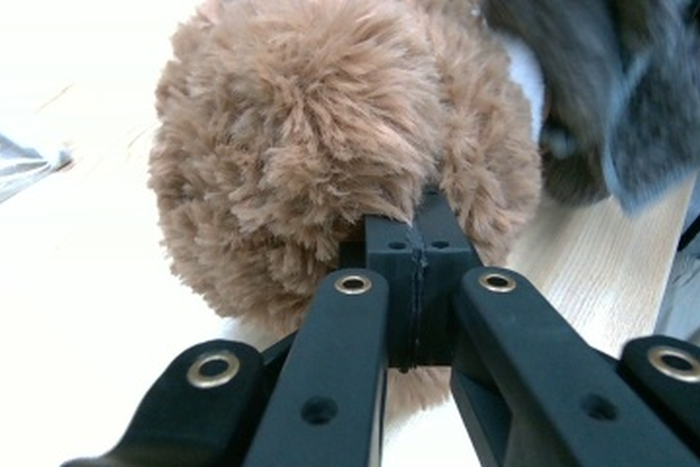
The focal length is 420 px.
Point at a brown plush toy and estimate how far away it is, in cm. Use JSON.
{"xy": [339, 102], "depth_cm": 9.2}
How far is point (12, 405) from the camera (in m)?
0.155
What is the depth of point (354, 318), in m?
0.069
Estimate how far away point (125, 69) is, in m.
0.279
